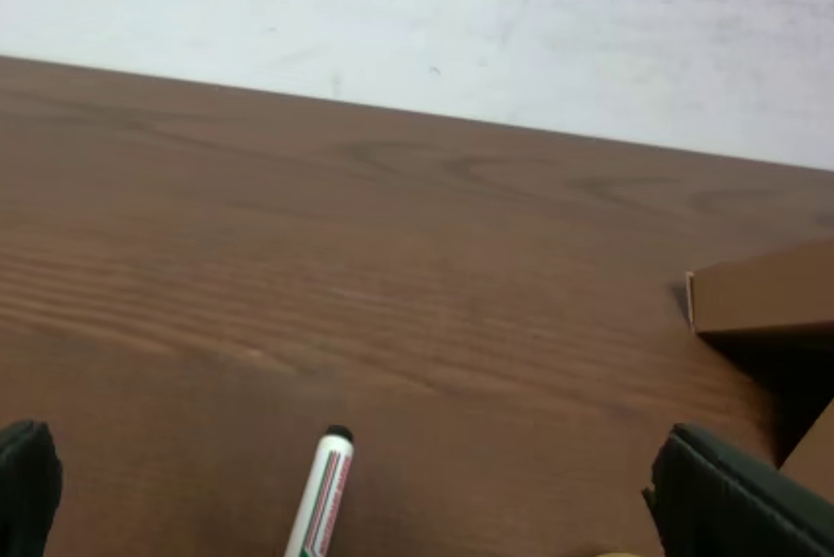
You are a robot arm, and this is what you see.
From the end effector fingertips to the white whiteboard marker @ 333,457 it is 184 millimeters.
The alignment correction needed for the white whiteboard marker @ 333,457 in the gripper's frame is 6 millimeters to the left and 131 millimeters down.
